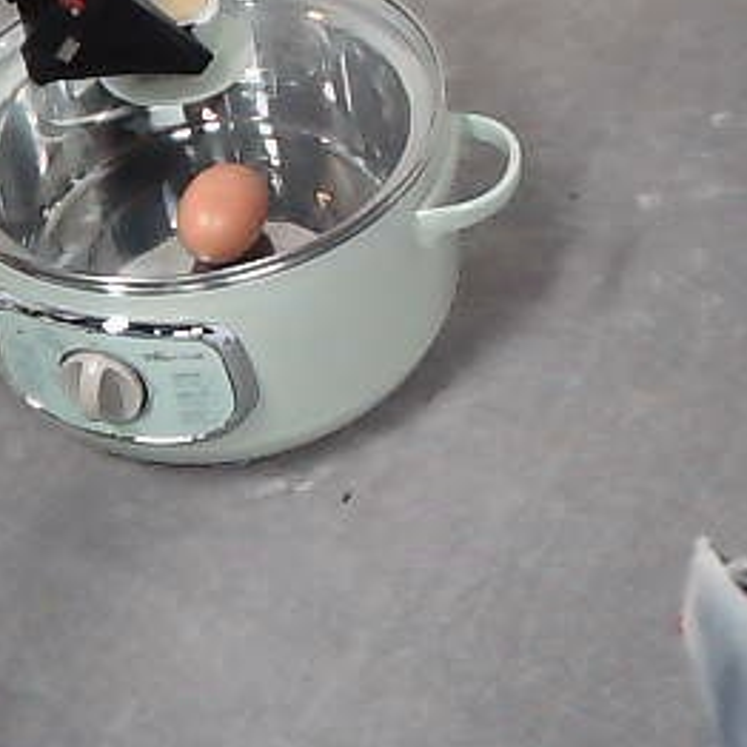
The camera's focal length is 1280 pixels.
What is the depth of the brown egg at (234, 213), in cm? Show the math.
Actual span ~ 4.4 cm
Edges: (178, 213), (266, 213)
Apparent span = 266 - 178 = 88 px
Depth = focal length * actual span / apparent span = 1280 * 4.4 / 88 = 64.0 cm
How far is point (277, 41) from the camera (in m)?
0.63
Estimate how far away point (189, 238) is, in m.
0.64
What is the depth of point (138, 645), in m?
0.56
